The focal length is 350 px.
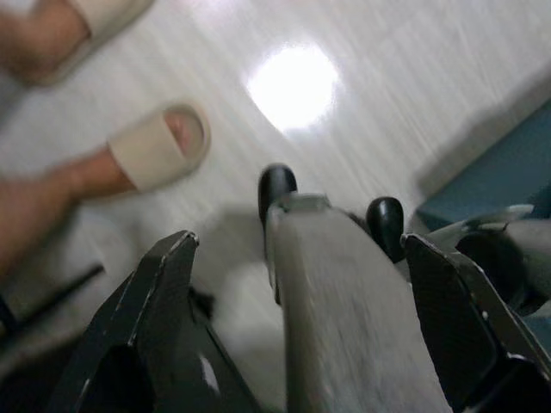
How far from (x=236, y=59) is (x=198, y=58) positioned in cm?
5.9

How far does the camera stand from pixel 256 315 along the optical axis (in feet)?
2.017

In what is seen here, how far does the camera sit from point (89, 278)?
1.889 ft

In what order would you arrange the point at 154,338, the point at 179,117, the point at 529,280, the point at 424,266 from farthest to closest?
the point at 179,117, the point at 529,280, the point at 424,266, the point at 154,338

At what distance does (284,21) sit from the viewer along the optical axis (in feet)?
1.817

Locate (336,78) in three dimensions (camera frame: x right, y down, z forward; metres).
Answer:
(0.095, -0.213, 0.581)

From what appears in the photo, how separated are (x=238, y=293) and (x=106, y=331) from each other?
55.4cm

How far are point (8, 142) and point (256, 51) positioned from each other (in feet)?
1.333

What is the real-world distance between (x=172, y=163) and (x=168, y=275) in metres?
0.464

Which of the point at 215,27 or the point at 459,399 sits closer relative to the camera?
the point at 459,399

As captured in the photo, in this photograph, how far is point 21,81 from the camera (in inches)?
20.53

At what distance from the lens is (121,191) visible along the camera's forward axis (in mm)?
516

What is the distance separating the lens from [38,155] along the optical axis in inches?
21.30

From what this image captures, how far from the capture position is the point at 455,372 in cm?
8.0

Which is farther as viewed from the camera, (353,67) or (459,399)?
(353,67)

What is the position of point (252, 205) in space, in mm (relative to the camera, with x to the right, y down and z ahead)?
(-45, -3, 592)

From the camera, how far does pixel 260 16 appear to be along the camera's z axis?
1.798ft

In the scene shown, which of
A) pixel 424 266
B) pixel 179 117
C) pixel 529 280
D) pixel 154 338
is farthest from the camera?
pixel 179 117

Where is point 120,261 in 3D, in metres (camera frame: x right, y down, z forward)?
(-0.261, 0.090, 0.576)

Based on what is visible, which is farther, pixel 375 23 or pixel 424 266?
pixel 375 23

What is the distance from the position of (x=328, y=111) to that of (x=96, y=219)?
42.2 cm

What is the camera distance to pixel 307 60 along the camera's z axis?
572 mm

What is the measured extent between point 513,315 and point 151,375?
0.077 metres
